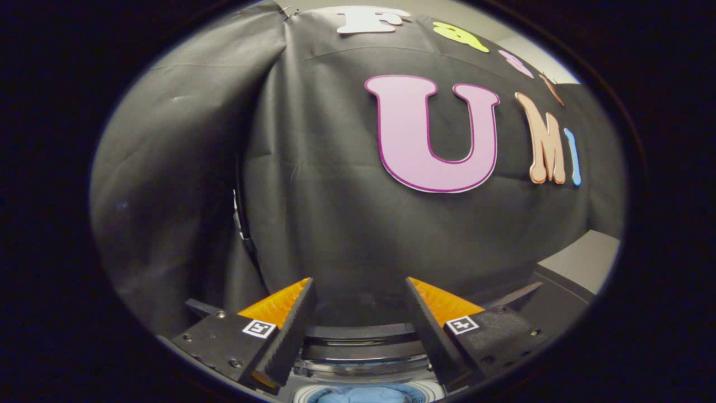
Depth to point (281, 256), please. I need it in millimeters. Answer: 308mm
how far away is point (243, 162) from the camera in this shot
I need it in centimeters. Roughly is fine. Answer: 28cm
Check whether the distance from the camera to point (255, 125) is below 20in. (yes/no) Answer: yes
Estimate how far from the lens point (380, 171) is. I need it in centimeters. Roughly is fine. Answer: 34cm
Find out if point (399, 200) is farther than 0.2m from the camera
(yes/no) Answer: yes
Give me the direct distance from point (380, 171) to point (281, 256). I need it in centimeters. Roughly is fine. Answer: 26cm
